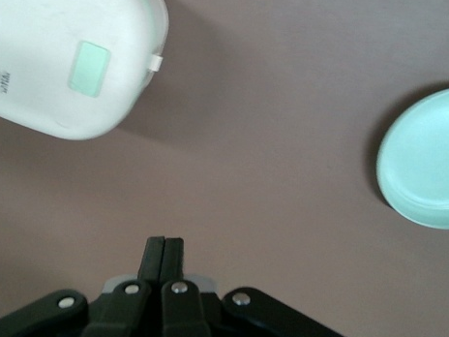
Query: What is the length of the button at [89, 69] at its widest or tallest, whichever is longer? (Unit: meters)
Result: 0.044 meters
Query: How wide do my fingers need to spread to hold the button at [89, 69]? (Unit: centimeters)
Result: 2.8 centimeters
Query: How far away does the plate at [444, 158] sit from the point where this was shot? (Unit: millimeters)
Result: 487 millimeters
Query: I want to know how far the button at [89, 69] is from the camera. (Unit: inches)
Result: 12.6 inches
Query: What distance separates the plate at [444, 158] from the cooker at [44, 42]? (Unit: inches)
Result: 19.8 inches
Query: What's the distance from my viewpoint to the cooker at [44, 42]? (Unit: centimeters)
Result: 31.4 centimeters
